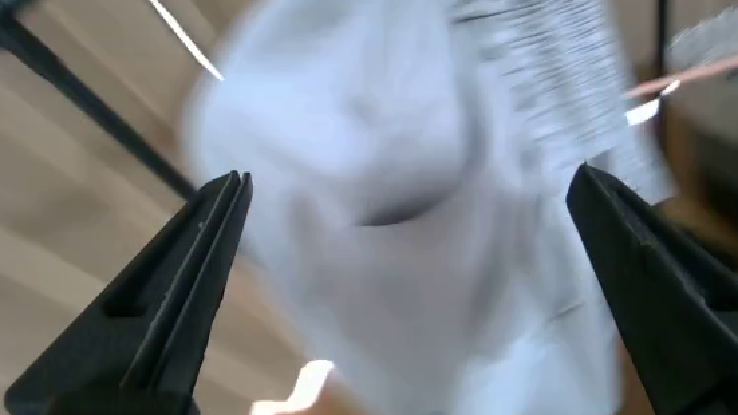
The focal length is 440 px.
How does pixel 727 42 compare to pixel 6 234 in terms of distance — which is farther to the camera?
pixel 727 42

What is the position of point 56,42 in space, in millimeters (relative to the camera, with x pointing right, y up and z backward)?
(-418, 222, -598)

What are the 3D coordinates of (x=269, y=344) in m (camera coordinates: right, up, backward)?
(-0.243, -0.333, -1.098)

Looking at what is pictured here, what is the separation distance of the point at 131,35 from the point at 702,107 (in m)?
1.02

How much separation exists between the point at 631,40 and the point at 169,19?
1.05m

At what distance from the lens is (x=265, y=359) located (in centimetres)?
111.4

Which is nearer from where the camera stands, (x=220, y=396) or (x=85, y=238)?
(x=85, y=238)

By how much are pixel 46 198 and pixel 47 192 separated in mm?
11

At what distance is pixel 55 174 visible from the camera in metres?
0.67

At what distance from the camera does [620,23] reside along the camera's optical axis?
3.450 feet

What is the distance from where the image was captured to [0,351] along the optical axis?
781 millimetres

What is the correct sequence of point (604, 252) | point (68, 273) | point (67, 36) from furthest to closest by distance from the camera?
point (68, 273), point (67, 36), point (604, 252)

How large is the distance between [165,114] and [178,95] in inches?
1.92

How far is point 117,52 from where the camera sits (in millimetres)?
628

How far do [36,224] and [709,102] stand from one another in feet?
3.91

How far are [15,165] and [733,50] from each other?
1.31m

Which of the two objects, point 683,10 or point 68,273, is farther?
point 683,10

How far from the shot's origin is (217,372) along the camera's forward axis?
1062mm

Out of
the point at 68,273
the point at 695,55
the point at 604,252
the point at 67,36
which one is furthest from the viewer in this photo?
the point at 695,55

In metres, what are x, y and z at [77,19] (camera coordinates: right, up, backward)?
(-0.388, 0.250, -0.592)

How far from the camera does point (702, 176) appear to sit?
102.1 cm

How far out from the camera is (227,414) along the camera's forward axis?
1.16m

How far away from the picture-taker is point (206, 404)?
1101mm
